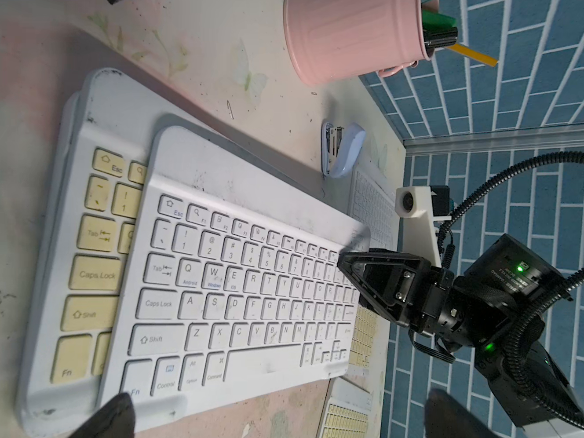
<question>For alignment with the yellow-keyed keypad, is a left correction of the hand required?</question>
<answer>yes</answer>
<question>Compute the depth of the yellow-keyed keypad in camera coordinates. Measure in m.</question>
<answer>roughly 0.129 meters</answer>
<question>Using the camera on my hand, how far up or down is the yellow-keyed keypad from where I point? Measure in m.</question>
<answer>0.013 meters up</answer>
